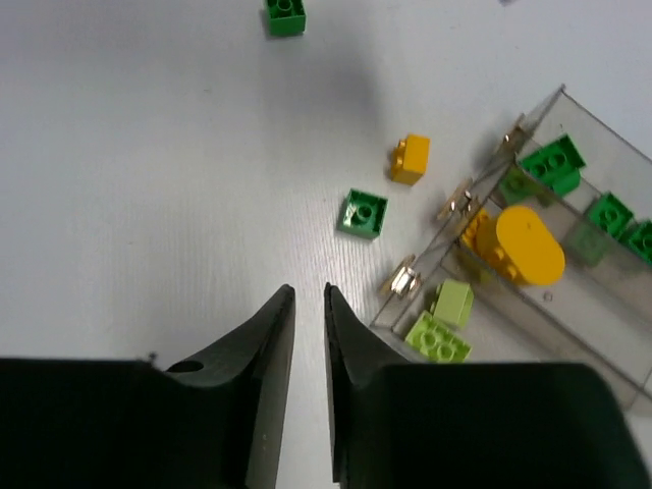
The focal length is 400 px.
- Where along the depth axis is the point at (28, 258), counting from the camera, in centimeters? Leave out the unit.
= 30.5
- Where along the depth axis is the point at (233, 213), counting from the camera, in centimeters? Leave out the unit.
= 32.9
- Where along the depth axis is the point at (31, 188), counting from the camera, in centimeters? Leave out the unit.
= 31.4
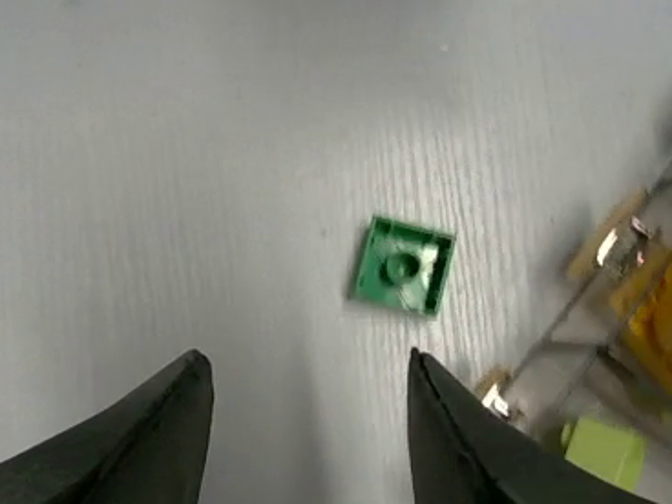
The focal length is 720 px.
- Where along the depth axis is the point at (117, 125), counting from the camera, in centimeters? Leave out the unit.
= 29.1
- Where along the depth axis is the point at (585, 417), counting from the camera, in centimeters? Leave out the unit.
= 24.8
- Where along the depth axis is the point at (31, 331), counting from the camera, in centimeters? Leave out the unit.
= 28.0
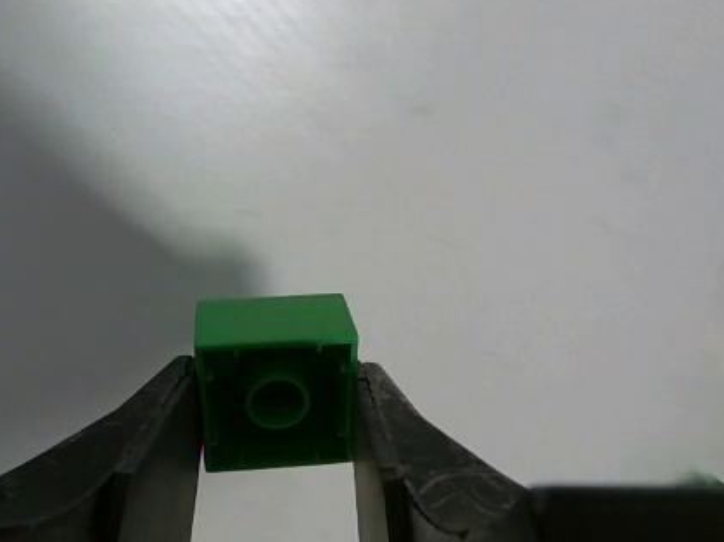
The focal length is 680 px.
- Where along the depth axis is the point at (260, 47), counting from the camera, in centimeters? Leave out the unit.
= 15.2
- Where along the depth axis is the point at (235, 399), counting from the camera, in centimeters? Leave out the unit.
= 13.6
- Where along the depth axis is the point at (463, 19), counting from the camera, in centimeters? Leave out the unit.
= 17.2
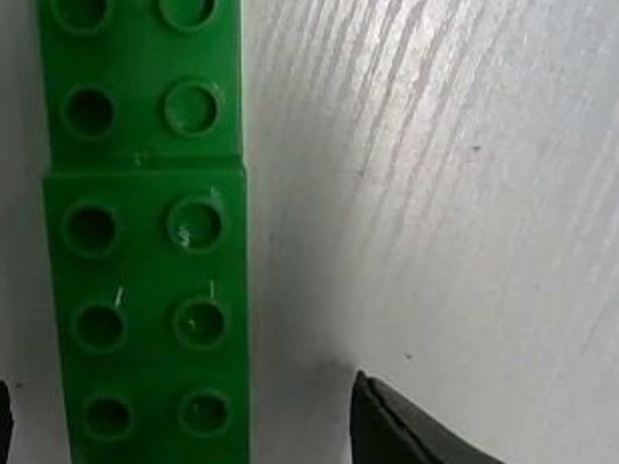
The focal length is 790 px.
- Where along the depth axis is the point at (27, 117), counting from the camera, in centimeters? Leave out the unit.
= 13.2
- Where along the depth axis is the point at (230, 270), counting from the camera, in centimeters? Leave out the unit.
= 12.4
- Where along the depth axis is the point at (27, 57), counting from the camera, in centimeters? Leave out the unit.
= 12.9
